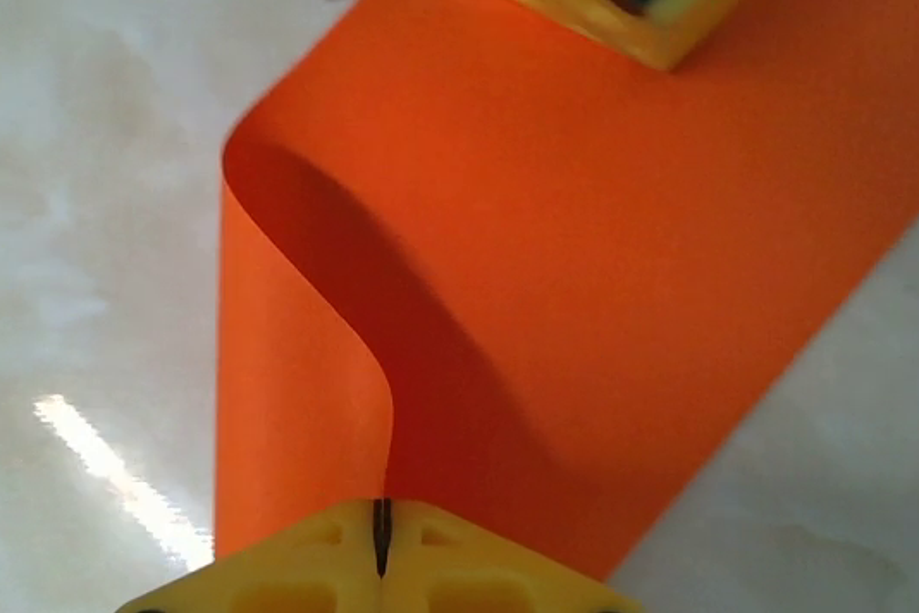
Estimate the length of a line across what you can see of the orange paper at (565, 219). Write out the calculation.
Real size ≈ 11.5 cm
Edge pixels: (224, 219), (912, 219)
Size in pixels = 912 - 224 = 688 px
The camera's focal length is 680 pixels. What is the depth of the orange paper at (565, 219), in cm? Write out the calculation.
Distance from the camera = focal length * real size / size in pixels = 680 * 11.5 / 688 = 11.4 cm
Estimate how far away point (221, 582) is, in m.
0.070
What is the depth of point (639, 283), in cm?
11.1
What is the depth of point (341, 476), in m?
0.108
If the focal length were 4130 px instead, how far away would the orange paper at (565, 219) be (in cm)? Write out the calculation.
Distance from the camera = focal length * real size / size in pixels = 4130 * 11.5 / 688 = 69.0 cm
